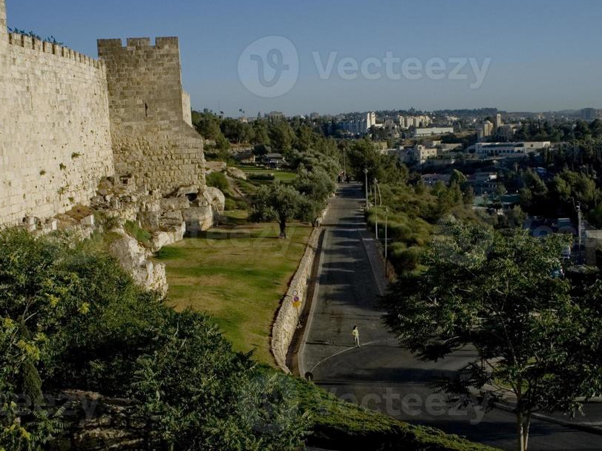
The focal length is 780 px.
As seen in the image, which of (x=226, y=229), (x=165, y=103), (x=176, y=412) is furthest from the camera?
(x=226, y=229)

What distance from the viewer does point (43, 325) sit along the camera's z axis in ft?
31.3

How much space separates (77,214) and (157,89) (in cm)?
760

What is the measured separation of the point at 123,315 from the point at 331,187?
103 ft

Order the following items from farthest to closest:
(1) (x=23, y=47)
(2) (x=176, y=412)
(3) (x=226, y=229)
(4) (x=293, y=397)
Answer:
1. (3) (x=226, y=229)
2. (1) (x=23, y=47)
3. (4) (x=293, y=397)
4. (2) (x=176, y=412)

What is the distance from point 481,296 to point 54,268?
240 inches

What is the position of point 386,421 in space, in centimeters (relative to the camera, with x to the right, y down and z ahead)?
(154, 354, 1386)

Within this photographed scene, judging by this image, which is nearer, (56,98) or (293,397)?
(293,397)

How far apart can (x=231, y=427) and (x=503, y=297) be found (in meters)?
4.84

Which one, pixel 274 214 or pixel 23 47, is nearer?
pixel 23 47

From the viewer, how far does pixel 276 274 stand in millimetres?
25714

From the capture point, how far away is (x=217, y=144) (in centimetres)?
6099

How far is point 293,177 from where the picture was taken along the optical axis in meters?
52.5

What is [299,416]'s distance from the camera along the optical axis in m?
10.0

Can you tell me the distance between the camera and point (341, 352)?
21459 millimetres

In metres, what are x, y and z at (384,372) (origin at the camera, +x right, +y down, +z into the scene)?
(2.11, 3.75, 19.53)

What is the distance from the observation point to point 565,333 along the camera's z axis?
11084mm

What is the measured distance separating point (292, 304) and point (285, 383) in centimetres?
1207

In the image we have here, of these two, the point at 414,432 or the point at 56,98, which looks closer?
the point at 414,432

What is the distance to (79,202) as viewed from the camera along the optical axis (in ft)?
73.6

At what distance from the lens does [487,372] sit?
13.7m

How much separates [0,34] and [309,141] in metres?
57.6

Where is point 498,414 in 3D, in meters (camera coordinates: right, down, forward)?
(4.33, 4.15, 16.74)
